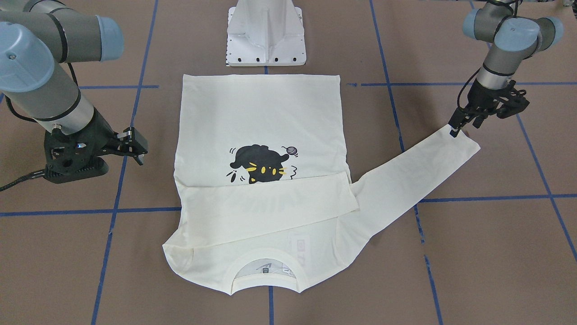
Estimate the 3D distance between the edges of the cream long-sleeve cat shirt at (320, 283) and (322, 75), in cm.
63.4
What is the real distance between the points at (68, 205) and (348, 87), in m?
0.870
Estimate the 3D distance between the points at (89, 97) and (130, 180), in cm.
32.1
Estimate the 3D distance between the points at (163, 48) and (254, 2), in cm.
35.9
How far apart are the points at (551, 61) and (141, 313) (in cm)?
152.1
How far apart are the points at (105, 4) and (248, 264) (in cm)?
105.5
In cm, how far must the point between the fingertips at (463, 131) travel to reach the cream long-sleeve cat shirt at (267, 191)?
61.5
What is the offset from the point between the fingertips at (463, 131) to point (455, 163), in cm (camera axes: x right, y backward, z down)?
-3.3, 1.9, 9.6
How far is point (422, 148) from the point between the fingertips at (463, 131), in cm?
13.8
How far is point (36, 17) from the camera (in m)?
0.456
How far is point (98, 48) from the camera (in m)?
0.527
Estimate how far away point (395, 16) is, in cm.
116.3
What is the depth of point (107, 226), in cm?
79.1
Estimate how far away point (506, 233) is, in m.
0.834
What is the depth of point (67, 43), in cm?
48.6
